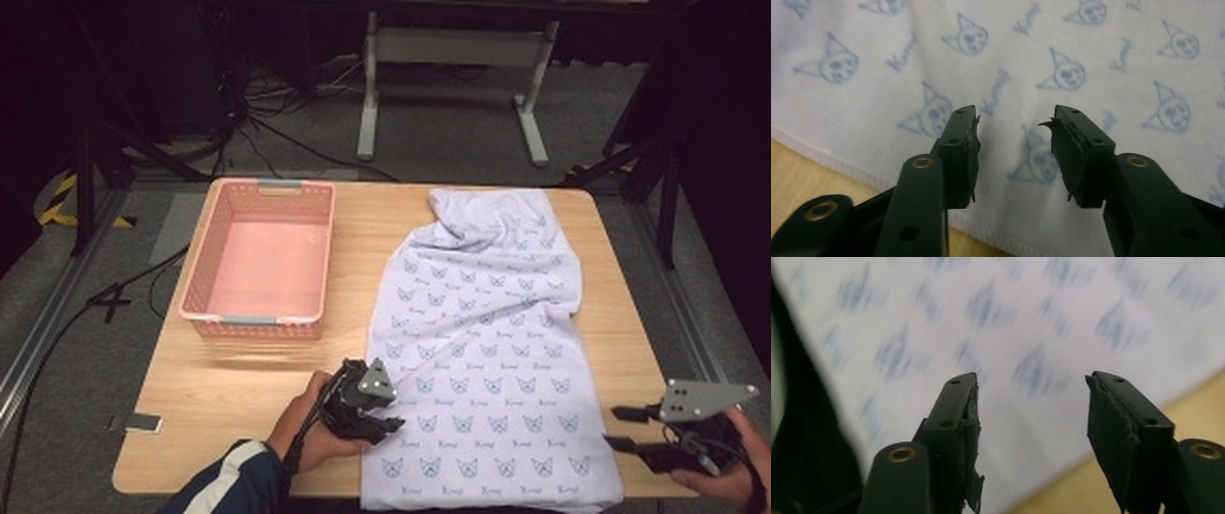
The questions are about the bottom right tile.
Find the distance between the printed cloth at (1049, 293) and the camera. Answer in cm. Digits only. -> 21.9
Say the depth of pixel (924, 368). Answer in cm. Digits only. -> 19.8
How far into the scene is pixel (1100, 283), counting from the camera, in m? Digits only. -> 0.224
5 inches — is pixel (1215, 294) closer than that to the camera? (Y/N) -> N
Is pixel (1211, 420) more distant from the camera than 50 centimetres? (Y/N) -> N
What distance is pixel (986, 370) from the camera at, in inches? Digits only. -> 7.8
